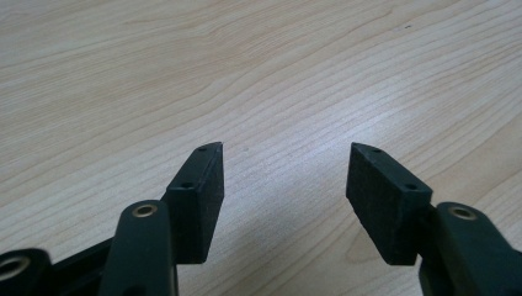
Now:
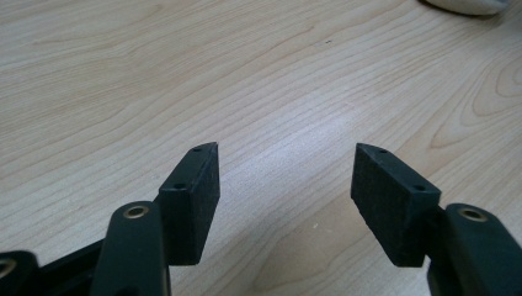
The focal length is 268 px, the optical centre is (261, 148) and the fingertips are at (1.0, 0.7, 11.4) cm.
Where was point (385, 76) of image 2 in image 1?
[472, 63]
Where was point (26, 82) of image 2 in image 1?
[120, 57]
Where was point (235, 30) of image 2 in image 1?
[312, 13]
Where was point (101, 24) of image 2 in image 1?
[183, 5]
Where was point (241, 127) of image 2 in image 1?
[325, 107]
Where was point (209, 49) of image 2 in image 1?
[287, 31]
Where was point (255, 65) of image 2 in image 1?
[334, 48]
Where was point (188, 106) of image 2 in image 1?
[271, 85]
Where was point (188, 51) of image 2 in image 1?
[267, 32]
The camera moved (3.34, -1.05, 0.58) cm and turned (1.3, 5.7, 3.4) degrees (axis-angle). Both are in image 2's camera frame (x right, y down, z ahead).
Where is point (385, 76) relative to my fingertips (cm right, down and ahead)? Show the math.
In image 1: (472, 63)
Lens distortion: small
Without the rotation = (472, 63) rotated by (-1.3, -5.7, -3.4) degrees = (426, 64)
Parallax in x = 426 - 385 = 41 px
Pixels from centre = 426 - 261 = 165 px
Depth = (focal length * move right - pixels from centre * move ahead) / parallax = (268 * 3.34 - 165 * 0.58) / 41 = (895.12 - 95.7) / 41 = 799.42 / 41 = 19.5 cm
Right of the camera = (x - centre x) * depth / focal length = (385 - 261) * 19.5 / 268 = 9.0 cm
Down from the camera = (y - centre y) * depth / focal length = (76 - 148) * 19.5 / 268 = -5.2 cm
From the fingertips = (right, down, depth) - fingertips = (9.0, -5.2, 19.5) - (1.0, 0.7, 11.4) = (8.0, -5.9, 8.1) cm
Between the fingers? no
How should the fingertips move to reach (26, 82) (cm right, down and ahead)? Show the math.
In image 1: (120, 57)
Lens distortion: small
Without the rotation = (120, 57) rotated by (-1.3, -5.7, -3.4) degrees = (80, 68)
Parallax in x = 80 - 26 = 54 px
Pixels from centre = 80 - 261 = -181 px
Depth = (focal length * move right - pixels from centre * move ahead) / parallax = (268 * 3.34 - (-181) * 0.58) / 54 = (895.12 - (-104.98)) / 54 = 1000.1 / 54 = 18.5 cm
Right of the camera: about -16.4 cm
Down from the camera: about -4.6 cm
From the fingertips = (right, down, depth) - fingertips = (-16.4, -4.6, 18.5) - (1.0, 0.7, 11.4) = (-17.4, -5.3, 7.1) cm
Between the fingers? no
